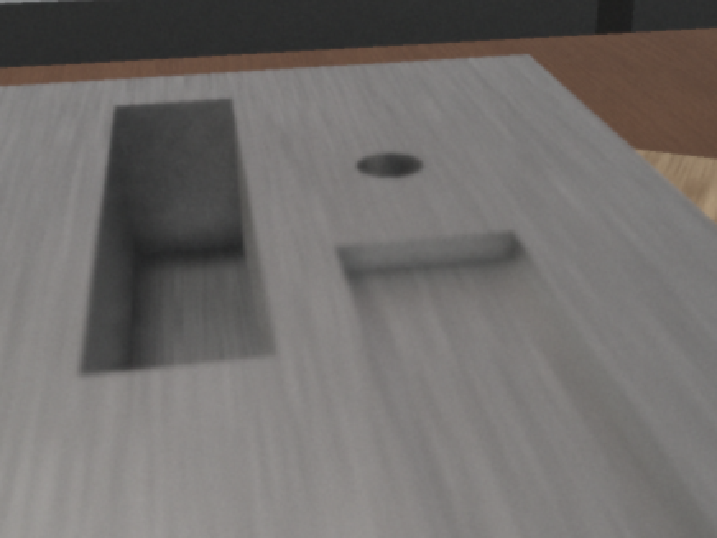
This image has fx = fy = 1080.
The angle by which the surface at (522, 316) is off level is 0 deg.
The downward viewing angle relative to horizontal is 27 deg.
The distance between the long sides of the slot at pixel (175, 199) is 0.7 in.
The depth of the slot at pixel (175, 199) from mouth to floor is 1.0 in.
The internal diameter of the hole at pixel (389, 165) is 0.4 in.
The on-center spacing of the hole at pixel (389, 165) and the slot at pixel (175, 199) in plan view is 1.1 in.
